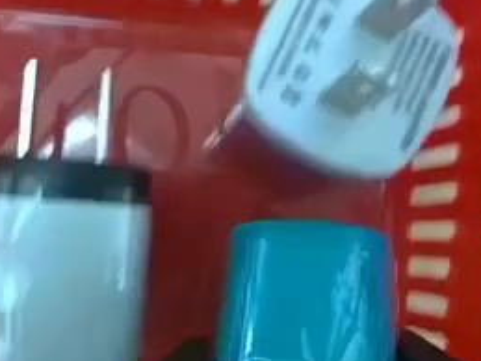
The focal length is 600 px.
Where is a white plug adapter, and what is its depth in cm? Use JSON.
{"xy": [350, 69], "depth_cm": 8.7}
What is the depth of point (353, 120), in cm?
8.7
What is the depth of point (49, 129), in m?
0.117
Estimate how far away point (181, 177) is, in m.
0.121
